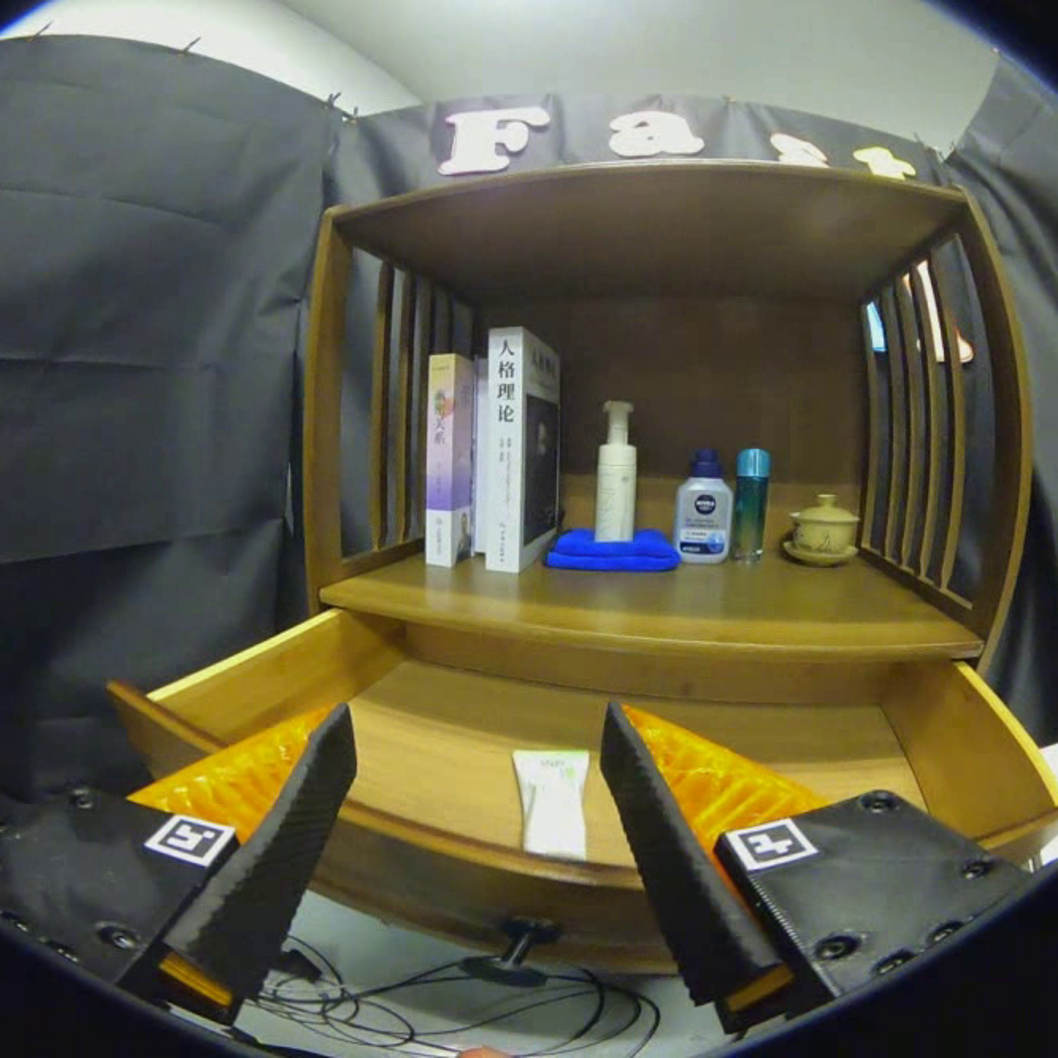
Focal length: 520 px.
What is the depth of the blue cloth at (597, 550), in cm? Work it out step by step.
True size ≈ 12.7 cm
Edges: (551, 549), (676, 552)
Apparent size = √((676 - 551)² + (552 - 549)²) = 125 px
Distance = focal length × true size / apparent size = 520 × 12.7 / 125 = 52.8 cm
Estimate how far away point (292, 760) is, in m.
0.102
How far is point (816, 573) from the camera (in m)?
0.463
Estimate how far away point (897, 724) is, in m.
0.296
